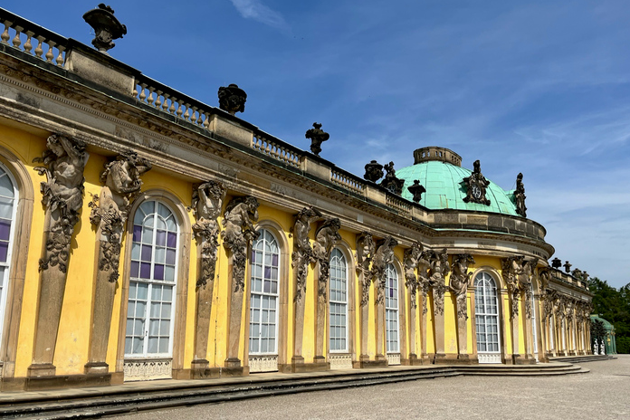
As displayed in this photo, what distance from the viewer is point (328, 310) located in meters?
20.4

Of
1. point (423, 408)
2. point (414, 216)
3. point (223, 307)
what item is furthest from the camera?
point (414, 216)

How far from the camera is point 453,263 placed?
94.0 feet

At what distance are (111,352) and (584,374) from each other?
80.0 ft

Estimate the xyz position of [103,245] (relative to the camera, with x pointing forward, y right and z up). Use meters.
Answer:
(13.03, -4.86, -0.82)

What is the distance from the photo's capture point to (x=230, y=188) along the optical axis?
16.6m

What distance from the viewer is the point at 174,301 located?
14.9 meters

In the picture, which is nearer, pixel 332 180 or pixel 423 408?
pixel 423 408

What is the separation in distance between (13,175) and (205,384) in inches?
256

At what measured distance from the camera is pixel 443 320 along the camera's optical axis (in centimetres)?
2768

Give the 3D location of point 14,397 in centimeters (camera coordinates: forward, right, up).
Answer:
(999, -530, -332)

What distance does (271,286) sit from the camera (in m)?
18.3

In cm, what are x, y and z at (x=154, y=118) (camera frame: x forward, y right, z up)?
(1419, -402, 230)

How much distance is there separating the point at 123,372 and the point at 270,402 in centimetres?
355

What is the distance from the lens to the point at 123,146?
13.7 m

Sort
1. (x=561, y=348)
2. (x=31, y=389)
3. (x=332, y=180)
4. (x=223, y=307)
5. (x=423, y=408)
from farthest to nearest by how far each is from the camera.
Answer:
(x=561, y=348) > (x=332, y=180) > (x=223, y=307) > (x=423, y=408) > (x=31, y=389)

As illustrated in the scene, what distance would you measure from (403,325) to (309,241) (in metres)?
7.94

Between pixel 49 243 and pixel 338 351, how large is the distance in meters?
12.0

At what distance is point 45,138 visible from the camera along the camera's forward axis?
1235 centimetres

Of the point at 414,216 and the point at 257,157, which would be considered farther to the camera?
the point at 414,216

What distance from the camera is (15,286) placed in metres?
11.4

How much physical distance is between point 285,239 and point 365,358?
20.5ft

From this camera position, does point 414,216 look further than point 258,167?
Yes
